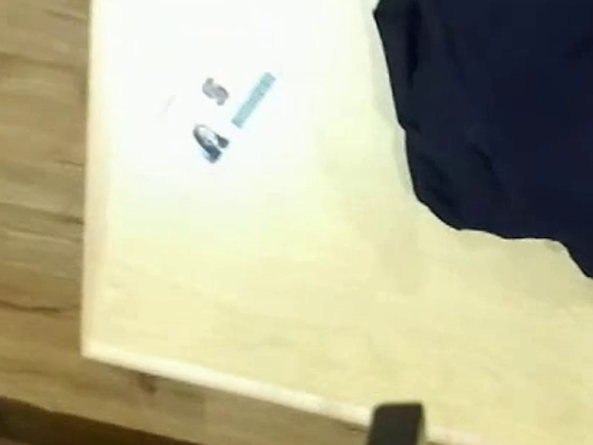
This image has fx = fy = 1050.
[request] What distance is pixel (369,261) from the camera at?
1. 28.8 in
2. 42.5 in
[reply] 1.
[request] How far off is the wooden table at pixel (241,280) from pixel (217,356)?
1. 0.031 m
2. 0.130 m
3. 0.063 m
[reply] 3.
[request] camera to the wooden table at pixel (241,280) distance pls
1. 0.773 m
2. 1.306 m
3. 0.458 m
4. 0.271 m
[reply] 1.
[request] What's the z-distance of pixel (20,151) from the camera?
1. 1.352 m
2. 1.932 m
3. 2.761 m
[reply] 1.
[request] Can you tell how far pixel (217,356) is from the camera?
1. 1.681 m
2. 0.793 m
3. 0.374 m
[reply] 2.
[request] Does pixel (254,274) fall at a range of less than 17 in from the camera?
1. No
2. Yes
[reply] 1.
